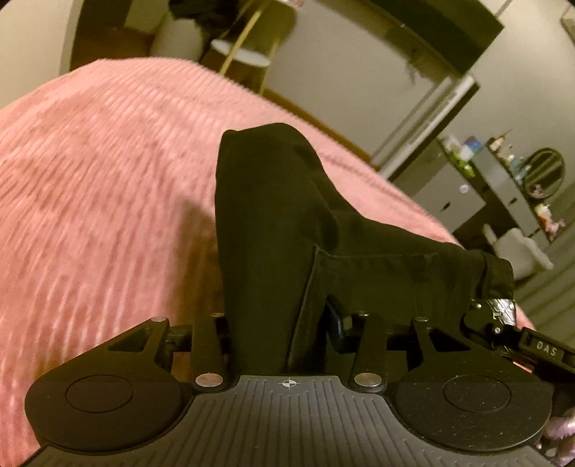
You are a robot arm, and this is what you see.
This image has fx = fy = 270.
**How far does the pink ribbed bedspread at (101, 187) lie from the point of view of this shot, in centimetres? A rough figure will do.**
21 centimetres

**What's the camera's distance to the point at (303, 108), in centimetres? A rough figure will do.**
168 centimetres

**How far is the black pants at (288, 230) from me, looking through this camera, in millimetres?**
140 millimetres

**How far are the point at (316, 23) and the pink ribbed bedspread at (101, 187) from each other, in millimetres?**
1718 millimetres

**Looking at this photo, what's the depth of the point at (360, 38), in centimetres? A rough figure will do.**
128 centimetres

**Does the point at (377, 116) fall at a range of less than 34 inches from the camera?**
no

